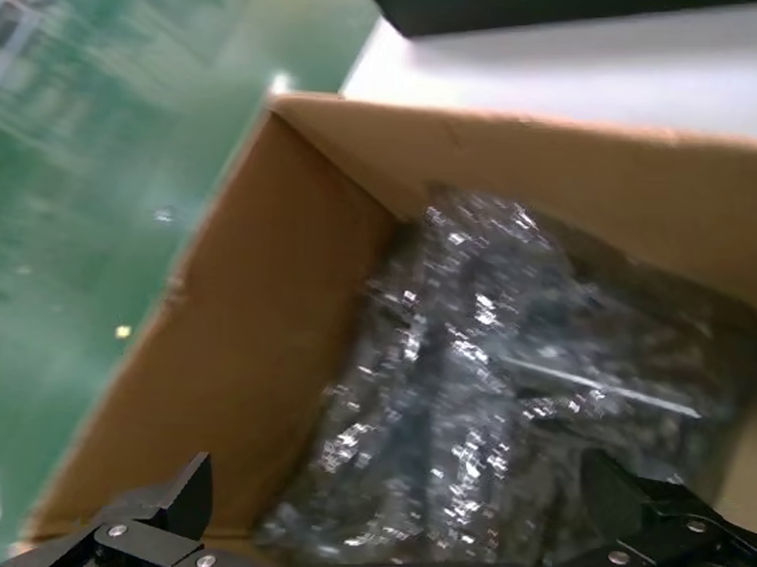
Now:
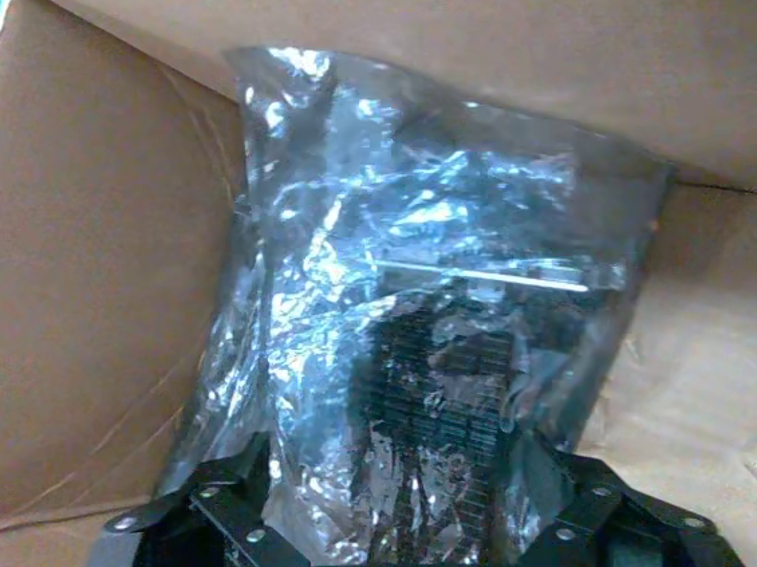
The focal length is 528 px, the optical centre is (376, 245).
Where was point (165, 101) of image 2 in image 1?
[335, 199]
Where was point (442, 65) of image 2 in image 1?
[601, 228]
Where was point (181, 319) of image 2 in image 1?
[306, 376]
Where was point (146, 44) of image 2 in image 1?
[339, 158]
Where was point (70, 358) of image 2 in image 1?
[227, 397]
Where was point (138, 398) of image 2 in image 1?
[261, 440]
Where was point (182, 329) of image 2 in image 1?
[305, 385]
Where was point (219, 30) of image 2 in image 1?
[421, 168]
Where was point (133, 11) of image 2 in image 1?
[353, 142]
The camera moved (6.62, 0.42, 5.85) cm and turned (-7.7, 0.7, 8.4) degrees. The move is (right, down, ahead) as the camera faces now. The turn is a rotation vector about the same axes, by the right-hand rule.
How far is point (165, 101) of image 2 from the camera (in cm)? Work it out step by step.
Match in image 1: (335, 199)
Lens distortion: small
Without the rotation = (335, 199) rotated by (7.7, -0.7, -8.4) degrees = (316, 134)
Parallax in x = 316 − 165 = 151 px
Pixels from centre = 316 − 376 = -60 px
Depth = (focal length × move right − pixels from centre × move ahead) ÷ parallax = (528 × 6.62 − (-60) × 5.85) ÷ 151 = (3495.36 − (-351)) ÷ 151 = 3846.36 ÷ 151 = 25.5 cm
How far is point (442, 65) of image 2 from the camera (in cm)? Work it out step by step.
Match in image 1: (601, 228)
Lens distortion: small
Without the rotation = (601, 228) rotated by (7.7, -0.7, -8.4) degrees = (587, 124)
Parallax in x = 587 − 442 = 145 px
Pixels from centre = 587 − 376 = 211 px
Depth = (focal length × move right − pixels from centre × move ahead) ÷ parallax = (528 × 6.62 − 211 × 5.85) ÷ 145 = (3495.36 − 1234.35) ÷ 145 = 2261.01 ÷ 145 = 15.6 cm
